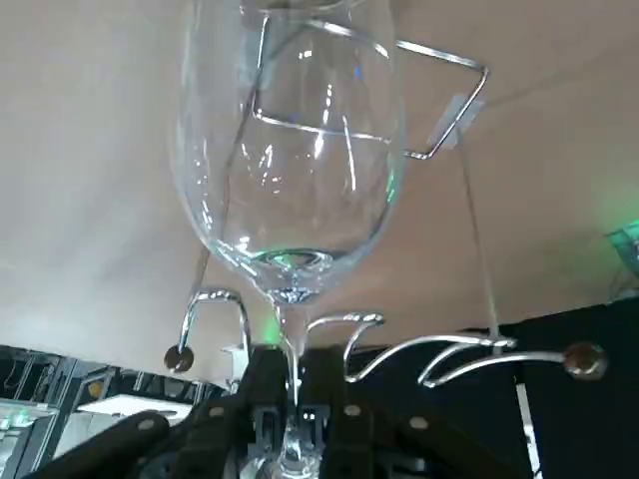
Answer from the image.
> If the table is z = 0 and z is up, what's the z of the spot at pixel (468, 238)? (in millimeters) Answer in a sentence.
It's 0 mm up.
